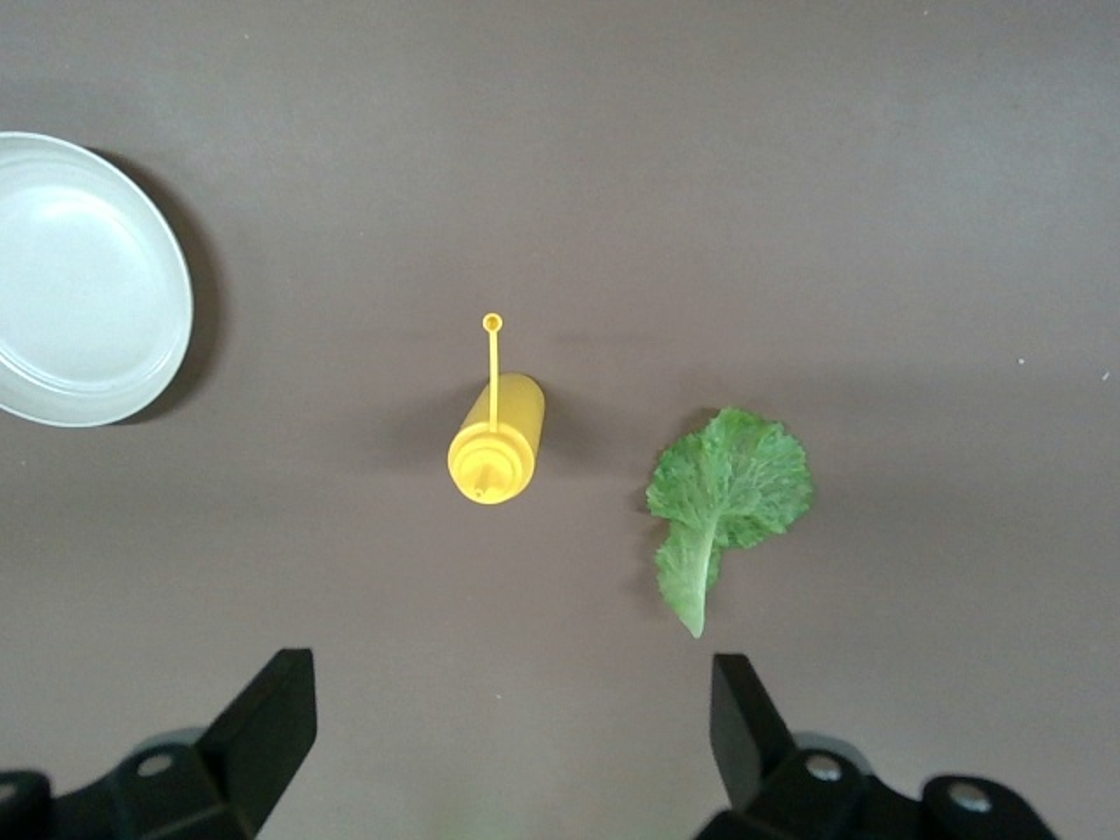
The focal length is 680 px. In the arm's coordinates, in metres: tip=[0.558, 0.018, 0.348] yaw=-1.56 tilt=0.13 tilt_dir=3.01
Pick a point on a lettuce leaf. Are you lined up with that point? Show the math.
Lettuce leaf: pixel (732, 482)
Spot straight below the gripper: (552, 390)
Offset right in the image ~ 0.132 m
Offset up in the image ~ -0.066 m
Image right, in the arm's axes = (cos(yaw), sin(yaw)) = (cos(-1.56), sin(-1.56)) = (0.011, -1.000)
Image up, in the arm's axes = (-sin(yaw), cos(yaw)) = (1.000, 0.011)
Move = offset right * image right + offset up * image up = 0.132 * (0.011, -1.000) + (-0.066) * (1.000, 0.011) = (-0.065, -0.133) m
Goal = tip + move = (0.558, 0.018) + (-0.065, -0.133) = (0.493, -0.115) m
Length of the move = sqrt((-0.065)**2 + (-0.133)**2) = 0.148 m
Lined up (within 0.02 m)? 0.148 >= 0.02, so no
